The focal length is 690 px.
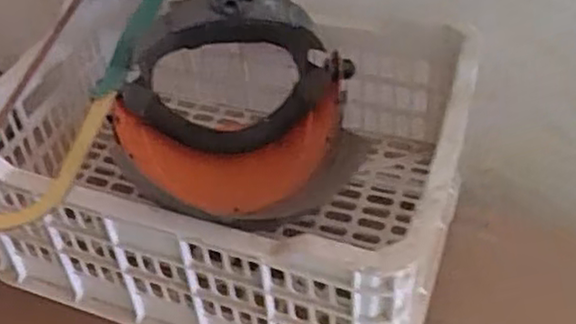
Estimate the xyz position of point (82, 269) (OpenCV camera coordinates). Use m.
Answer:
(-0.208, 0.108, 0.689)

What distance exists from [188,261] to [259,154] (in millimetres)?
207

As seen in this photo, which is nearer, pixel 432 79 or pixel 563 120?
pixel 432 79

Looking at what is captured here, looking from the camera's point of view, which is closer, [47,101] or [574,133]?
[47,101]

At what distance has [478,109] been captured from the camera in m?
0.86

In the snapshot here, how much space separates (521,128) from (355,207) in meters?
0.27

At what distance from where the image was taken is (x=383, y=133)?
824 millimetres

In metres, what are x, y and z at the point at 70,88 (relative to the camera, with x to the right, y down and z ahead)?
(-0.261, -0.088, 0.802)

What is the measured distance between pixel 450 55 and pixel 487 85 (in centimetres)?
13.4

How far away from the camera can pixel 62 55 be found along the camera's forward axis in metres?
0.75

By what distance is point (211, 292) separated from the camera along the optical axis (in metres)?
0.62

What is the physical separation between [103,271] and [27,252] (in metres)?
0.10

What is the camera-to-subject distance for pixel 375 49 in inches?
30.05

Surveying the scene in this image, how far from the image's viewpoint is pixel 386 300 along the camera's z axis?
1.740ft

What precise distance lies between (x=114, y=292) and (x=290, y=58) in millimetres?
324

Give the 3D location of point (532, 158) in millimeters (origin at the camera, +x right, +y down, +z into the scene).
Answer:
(305, -6, 883)

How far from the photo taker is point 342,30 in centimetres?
75.6

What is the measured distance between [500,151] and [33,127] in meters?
0.57

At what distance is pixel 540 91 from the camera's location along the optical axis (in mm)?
843

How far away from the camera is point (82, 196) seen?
572 millimetres

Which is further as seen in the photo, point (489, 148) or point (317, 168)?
point (489, 148)
